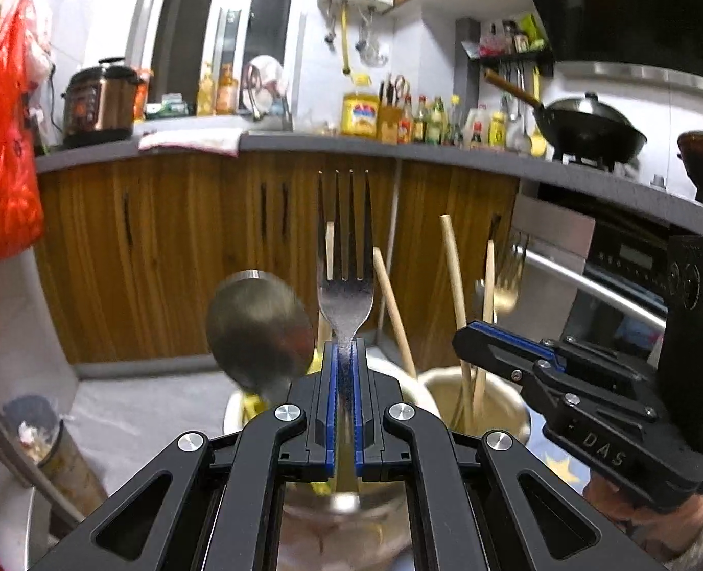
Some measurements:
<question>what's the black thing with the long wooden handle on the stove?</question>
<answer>a wok with a lid</answer>
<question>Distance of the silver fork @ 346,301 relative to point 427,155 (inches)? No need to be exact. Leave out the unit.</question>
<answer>31</answer>
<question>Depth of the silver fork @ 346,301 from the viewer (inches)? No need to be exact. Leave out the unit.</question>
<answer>6</answer>
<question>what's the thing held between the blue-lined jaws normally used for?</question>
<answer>It's used for picking up and eating food.</answer>
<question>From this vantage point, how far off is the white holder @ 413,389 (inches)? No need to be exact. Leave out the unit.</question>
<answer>5</answer>
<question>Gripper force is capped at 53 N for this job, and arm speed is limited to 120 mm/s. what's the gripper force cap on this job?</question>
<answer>The gripper force cap is 53 N.</answer>
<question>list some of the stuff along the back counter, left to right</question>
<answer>rice cooker, bottles, yellow-capped jug, scissors, sauce bottles</answer>
